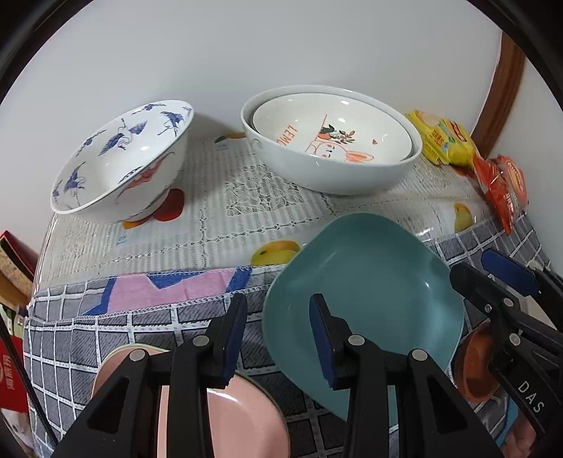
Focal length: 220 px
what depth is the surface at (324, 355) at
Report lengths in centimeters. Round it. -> 8 cm
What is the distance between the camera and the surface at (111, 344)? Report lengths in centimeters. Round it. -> 13 cm
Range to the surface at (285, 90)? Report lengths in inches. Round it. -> 9 in
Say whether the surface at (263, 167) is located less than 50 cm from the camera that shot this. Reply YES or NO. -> YES
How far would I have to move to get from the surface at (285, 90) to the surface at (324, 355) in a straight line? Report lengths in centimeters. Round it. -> 30 cm
